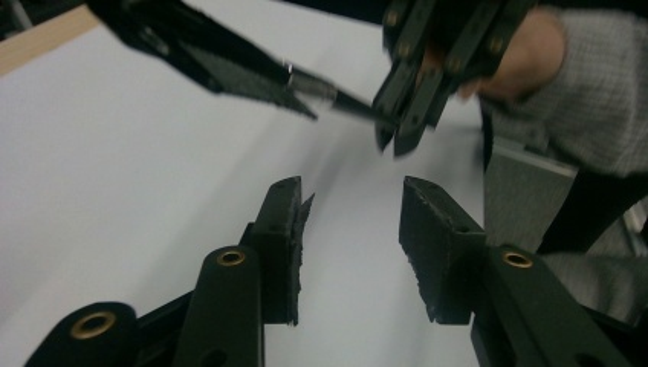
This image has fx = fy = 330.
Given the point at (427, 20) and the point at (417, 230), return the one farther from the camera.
The farther one is the point at (427, 20).
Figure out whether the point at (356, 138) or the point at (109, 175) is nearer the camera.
Looks like the point at (109, 175).
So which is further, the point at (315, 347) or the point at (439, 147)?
Probably the point at (439, 147).
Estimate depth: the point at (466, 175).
33 centimetres from the camera.
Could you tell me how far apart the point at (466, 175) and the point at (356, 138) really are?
I'd say 12 centimetres.
